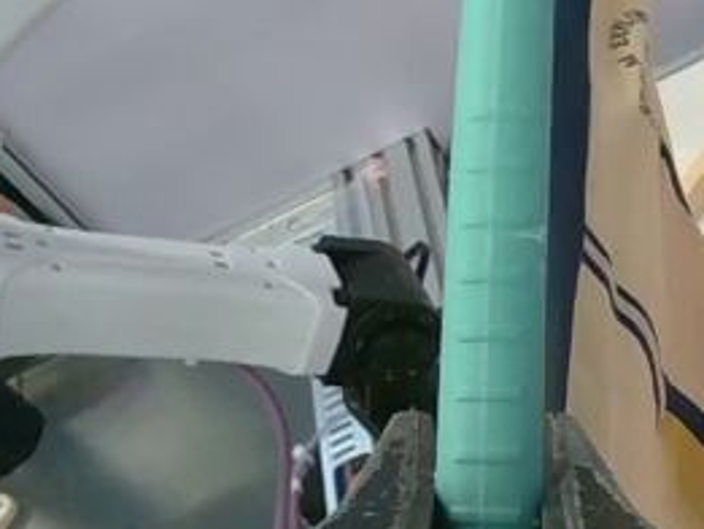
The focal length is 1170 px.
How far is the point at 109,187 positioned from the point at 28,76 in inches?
4.54

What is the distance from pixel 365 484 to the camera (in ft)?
0.380

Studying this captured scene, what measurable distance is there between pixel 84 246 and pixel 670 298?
439 millimetres

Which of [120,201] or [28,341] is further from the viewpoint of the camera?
[120,201]

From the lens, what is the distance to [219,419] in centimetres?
86.9

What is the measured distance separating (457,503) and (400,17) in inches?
32.64

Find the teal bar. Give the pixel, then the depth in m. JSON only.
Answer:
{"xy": [500, 138], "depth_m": 0.122}

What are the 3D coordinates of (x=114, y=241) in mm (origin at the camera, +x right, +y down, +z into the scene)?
(-119, -11, 621)

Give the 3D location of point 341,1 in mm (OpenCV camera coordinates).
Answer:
(-5, -199, 897)

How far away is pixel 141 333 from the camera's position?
2.016ft

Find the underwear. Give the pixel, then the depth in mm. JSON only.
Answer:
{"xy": [664, 273], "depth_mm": 207}

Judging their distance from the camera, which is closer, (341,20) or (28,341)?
(28,341)

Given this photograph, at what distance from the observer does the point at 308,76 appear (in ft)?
3.085

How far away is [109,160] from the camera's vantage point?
0.972m

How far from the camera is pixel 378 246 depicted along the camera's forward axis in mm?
694

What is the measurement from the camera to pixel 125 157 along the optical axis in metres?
0.971

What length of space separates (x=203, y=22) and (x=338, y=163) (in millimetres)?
171

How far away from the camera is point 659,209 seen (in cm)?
20.8

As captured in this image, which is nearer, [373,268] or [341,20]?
[373,268]
